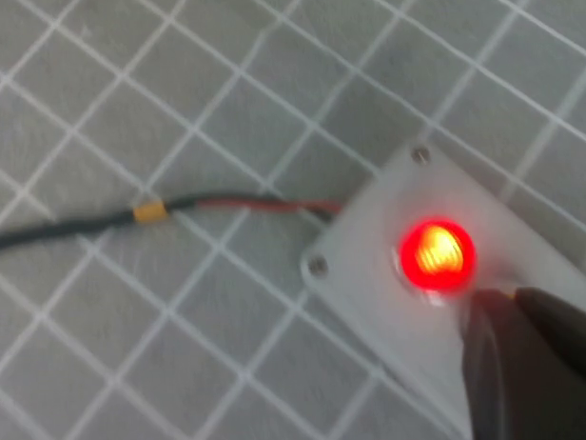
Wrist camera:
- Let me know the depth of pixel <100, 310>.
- 11.5 inches
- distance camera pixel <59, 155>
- 12.3 inches
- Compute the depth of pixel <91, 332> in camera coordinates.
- 11.4 inches
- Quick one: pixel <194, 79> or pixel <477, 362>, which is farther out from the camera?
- pixel <194, 79>
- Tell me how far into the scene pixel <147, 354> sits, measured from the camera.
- 11.2 inches
